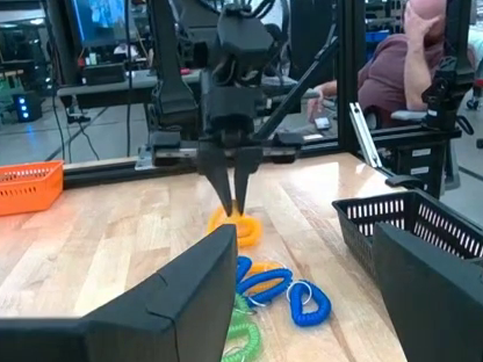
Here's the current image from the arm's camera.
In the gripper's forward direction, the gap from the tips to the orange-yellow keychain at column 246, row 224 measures 335 millimetres.
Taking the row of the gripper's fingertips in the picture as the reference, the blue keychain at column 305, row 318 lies below it.
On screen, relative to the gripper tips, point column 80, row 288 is lower.
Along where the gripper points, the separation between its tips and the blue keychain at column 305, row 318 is 170 millimetres.
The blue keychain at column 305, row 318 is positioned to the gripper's right.
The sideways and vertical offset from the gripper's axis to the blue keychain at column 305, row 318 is 24 millimetres to the right and 180 millimetres down.
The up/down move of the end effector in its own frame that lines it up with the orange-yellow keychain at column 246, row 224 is 174 millimetres down.
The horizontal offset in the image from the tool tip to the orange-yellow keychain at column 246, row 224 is 37 millimetres to the left.
